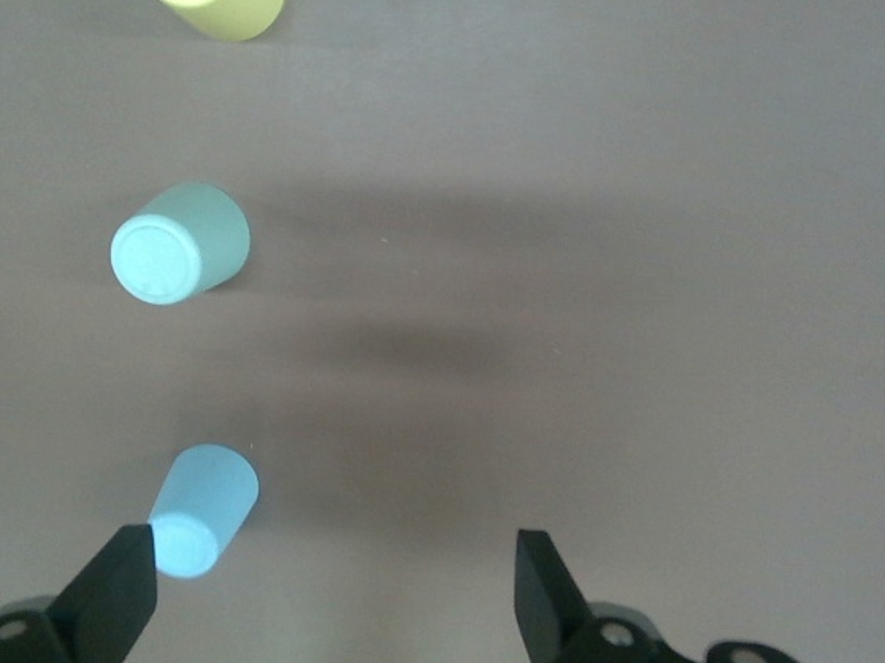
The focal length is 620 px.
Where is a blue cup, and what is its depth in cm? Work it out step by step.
Pixel: (203, 509)
Edge pixels: (168, 574), (231, 449)
Apparent size = sqrt((231 - 168)^2 + (574 - 449)^2) = 140 px
True size ≈ 10.3 cm
Depth = focal length * true size / apparent size = 620 * 10.3 / 140 = 45.6 cm
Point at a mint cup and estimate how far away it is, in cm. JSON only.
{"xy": [181, 241], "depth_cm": 36.0}
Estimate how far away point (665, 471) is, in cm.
48.9
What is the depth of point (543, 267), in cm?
44.1
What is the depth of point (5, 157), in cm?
43.5
